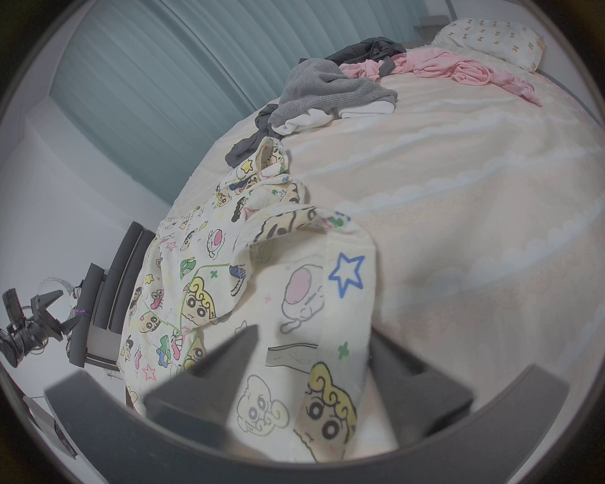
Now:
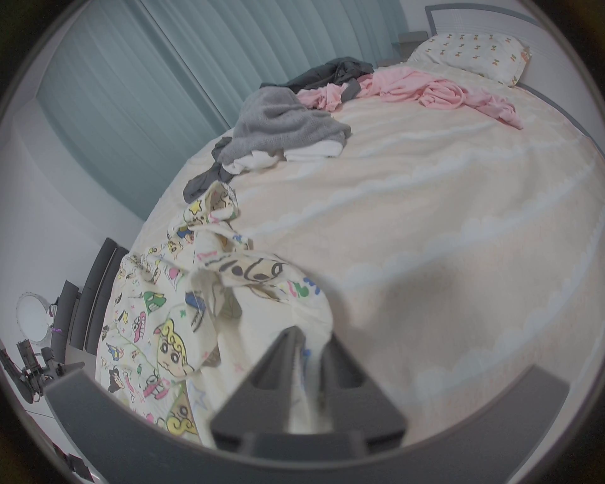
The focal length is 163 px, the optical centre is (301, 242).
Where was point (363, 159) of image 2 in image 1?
[417, 115]
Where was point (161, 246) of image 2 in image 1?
[206, 203]
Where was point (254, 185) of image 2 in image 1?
[310, 139]
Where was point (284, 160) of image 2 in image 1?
[338, 118]
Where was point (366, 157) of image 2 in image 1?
[419, 114]
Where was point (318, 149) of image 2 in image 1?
[373, 107]
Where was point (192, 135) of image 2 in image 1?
[218, 119]
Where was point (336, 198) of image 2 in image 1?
[401, 139]
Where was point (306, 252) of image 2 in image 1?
[386, 175]
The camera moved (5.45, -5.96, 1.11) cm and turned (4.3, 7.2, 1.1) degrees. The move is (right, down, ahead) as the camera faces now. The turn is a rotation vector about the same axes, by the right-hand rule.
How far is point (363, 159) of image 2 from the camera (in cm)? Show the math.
In image 1: (417, 115)
Lens distortion: too large to triangulate
Depth: about 16.4 cm
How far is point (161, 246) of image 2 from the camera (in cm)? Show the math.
In image 1: (206, 203)
Lens distortion: too large to triangulate
Depth: about 26.9 cm
